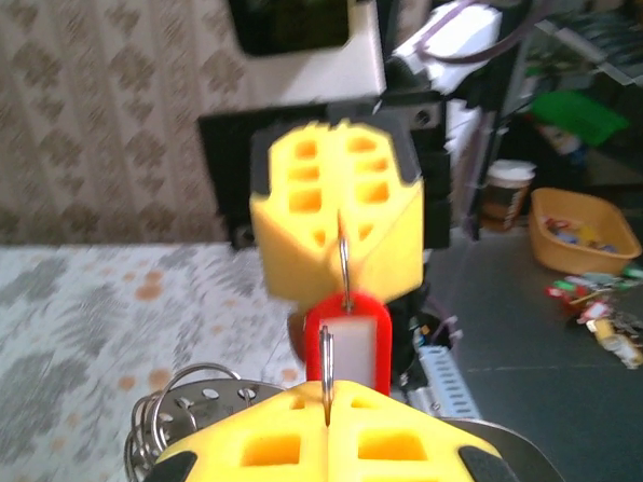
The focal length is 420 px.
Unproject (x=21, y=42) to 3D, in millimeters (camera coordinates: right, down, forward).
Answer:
(-452, -298, 627)

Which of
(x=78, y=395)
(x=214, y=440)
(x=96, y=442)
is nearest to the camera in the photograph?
(x=214, y=440)

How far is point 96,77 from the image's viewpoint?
665 mm

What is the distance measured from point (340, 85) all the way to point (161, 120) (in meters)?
0.626

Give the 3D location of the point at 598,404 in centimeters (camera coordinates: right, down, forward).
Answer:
(35.4, 21.0, 53.1)

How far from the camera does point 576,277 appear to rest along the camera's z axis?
2.443 ft

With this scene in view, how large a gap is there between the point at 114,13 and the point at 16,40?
0.154 m

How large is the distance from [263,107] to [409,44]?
0.845 ft

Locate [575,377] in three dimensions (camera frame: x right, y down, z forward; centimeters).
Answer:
(34.6, 18.7, 56.7)

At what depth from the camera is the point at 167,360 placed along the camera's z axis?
21.62 inches

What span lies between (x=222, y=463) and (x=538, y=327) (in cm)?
69.2

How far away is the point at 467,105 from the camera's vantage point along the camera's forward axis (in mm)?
477

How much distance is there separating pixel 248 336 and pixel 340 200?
51.1cm

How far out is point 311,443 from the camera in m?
0.066

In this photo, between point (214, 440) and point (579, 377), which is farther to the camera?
point (579, 377)

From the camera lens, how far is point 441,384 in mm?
546

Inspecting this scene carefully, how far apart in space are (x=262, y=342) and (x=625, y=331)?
0.531m

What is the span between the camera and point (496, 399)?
0.531m

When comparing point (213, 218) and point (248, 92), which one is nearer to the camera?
point (248, 92)

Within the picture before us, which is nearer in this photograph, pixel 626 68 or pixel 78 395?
pixel 78 395

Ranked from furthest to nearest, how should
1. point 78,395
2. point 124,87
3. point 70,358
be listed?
point 124,87 → point 70,358 → point 78,395

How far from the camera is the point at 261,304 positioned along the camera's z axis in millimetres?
654

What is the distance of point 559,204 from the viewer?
913 mm
